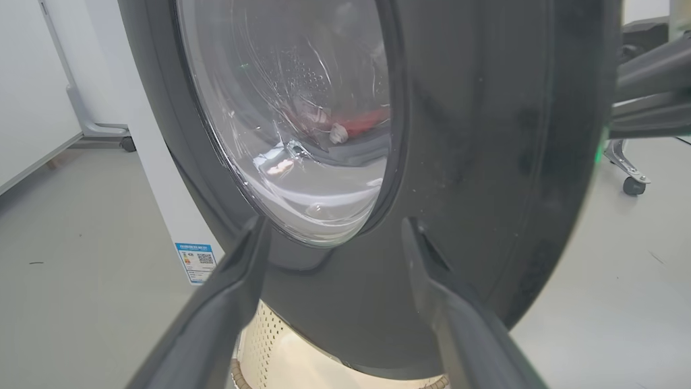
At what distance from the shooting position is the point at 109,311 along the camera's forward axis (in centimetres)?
62.5

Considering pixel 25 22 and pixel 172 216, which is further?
pixel 25 22

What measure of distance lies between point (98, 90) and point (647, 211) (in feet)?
5.82

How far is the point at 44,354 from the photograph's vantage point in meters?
0.54

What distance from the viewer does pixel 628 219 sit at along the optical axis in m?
0.90

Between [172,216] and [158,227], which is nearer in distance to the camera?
[172,216]

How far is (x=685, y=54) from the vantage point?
0.11 m

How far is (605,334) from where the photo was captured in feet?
1.97

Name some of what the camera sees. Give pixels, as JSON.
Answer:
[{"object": "clothes", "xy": [362, 121]}]

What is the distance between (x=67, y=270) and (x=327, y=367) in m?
0.63

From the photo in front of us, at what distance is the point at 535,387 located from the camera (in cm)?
5.2

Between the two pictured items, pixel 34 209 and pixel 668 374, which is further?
pixel 34 209

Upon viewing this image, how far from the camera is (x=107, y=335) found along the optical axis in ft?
1.90

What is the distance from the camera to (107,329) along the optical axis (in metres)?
0.59

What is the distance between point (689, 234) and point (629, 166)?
0.27 meters

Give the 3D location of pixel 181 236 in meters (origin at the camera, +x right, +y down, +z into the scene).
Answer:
(-0.286, 0.076, 0.570)

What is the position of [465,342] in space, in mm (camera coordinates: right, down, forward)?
(22, 27, 60)

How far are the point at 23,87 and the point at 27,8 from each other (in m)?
0.22
